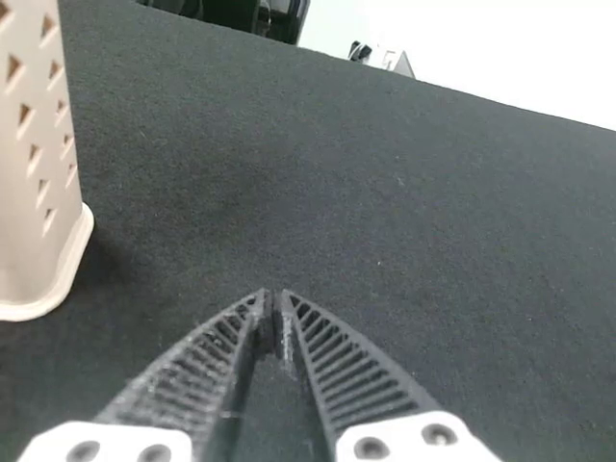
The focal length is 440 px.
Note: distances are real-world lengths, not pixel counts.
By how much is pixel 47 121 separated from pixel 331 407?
0.15 metres

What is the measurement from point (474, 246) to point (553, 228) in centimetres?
8.7

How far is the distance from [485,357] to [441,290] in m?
0.04

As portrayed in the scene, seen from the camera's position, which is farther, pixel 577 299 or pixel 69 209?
pixel 577 299

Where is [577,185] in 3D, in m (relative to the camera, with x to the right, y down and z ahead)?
(0.251, -0.037, 0.400)

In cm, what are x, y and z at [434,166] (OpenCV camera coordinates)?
(10.6, -4.8, 35.1)

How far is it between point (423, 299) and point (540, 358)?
73 millimetres

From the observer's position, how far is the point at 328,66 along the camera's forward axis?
1.390 ft

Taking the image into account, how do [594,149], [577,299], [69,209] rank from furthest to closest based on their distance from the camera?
[594,149], [577,299], [69,209]

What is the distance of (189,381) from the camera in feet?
0.31

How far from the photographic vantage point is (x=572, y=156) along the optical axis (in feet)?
1.43

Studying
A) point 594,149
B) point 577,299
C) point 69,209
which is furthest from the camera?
point 594,149

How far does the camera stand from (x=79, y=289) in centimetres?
21.1

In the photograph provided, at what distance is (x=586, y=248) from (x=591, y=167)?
14.3cm

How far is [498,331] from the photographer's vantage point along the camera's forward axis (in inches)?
10.14

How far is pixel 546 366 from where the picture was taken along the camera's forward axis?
0.25 meters

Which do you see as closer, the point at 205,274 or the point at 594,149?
the point at 205,274

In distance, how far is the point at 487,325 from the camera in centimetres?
25.9

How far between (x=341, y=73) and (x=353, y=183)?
0.528ft

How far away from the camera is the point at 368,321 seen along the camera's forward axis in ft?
0.78

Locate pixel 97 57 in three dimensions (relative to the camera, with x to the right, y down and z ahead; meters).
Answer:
(-0.153, -0.126, 0.328)

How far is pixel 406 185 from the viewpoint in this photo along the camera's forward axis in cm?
32.5
